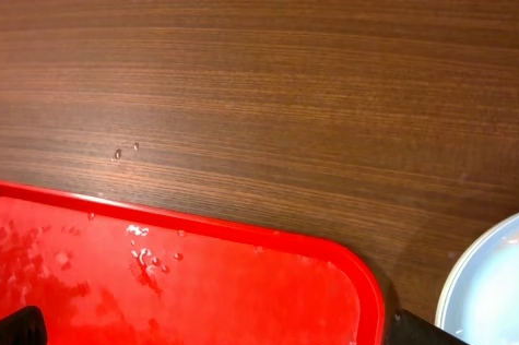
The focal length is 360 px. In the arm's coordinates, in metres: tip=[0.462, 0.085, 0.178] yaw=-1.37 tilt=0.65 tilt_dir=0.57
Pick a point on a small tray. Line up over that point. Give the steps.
Small tray: at (192, 304)
Going straight down, the gripper lands at: (280, 280)
Offset right in the image ~ -0.070 m
Offset up in the image ~ -0.020 m
Image right, in the arm's axes = (cos(yaw), sin(yaw)) = (cos(-1.37), sin(-1.37)) = (0.199, -0.980)
Image up, in the arm's axes = (-sin(yaw), cos(yaw)) = (0.980, 0.199)
Move = offset right * image right + offset up * image up = -0.070 * (0.199, -0.980) + (-0.020) * (0.980, 0.199) = (-0.034, 0.065) m
Target = tip + move = (0.462, 0.085) + (-0.034, 0.065) = (0.428, 0.150) m
Length of the move = sqrt((-0.034)**2 + 0.065**2) = 0.073 m
Lined up before the move (within 0.02 m)? 0.073 >= 0.02, so no
